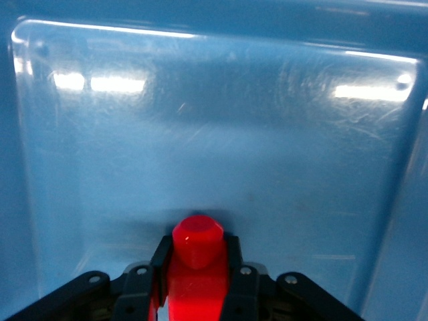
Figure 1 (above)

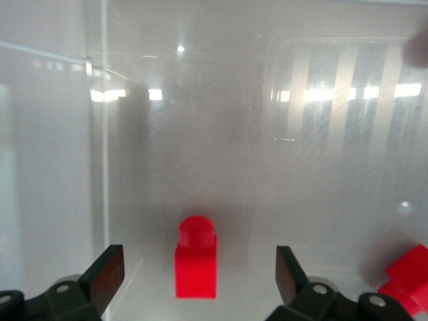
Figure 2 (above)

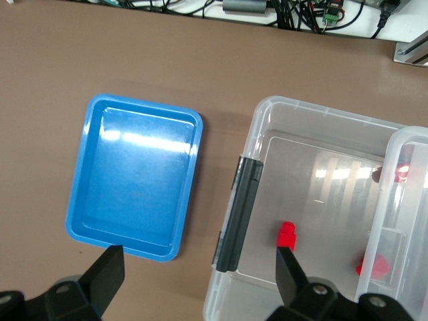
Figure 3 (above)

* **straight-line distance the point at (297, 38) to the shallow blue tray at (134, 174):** 46.5 cm
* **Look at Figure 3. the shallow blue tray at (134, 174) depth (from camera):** 58.5 cm
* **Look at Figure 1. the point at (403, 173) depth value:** 14.8 cm
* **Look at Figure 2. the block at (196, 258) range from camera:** 18.6 cm
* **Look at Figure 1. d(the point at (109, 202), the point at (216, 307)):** 8.3 cm
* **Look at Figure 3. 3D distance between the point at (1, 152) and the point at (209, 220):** 52.6 cm
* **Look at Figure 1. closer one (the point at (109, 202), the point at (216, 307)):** the point at (216, 307)
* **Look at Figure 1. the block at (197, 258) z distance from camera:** 13.2 cm
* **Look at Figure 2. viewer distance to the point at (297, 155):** 20.8 cm
